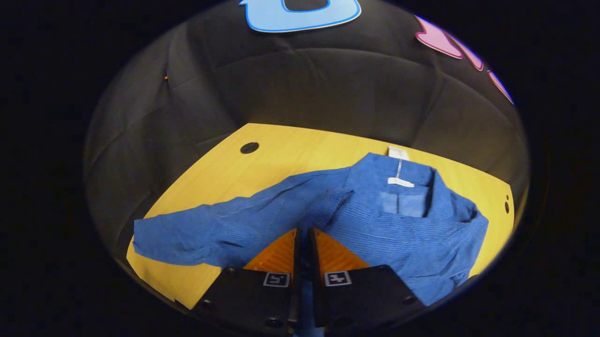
[request] How much distance lies between the spot at (228, 221) and the blue shirt at pixel (375, 220), point to point (centimeters)?
[reply] 21.7
[request] Camera distance of the blue shirt at pixel (375, 220) (centimeters)?
[reply] 17.7
[request] Say the depth of the spot at (366, 266). Use centimeters.
[reply] 7.3
[request] Depth comparison between the spot at (227, 123) and the spot at (262, 142): which is farther?
[reply] spot at (227, 123)
[request] Which is closer to where the photo was taken from, the spot at (287, 146) or the spot at (228, 221)?
[reply] spot at (228, 221)
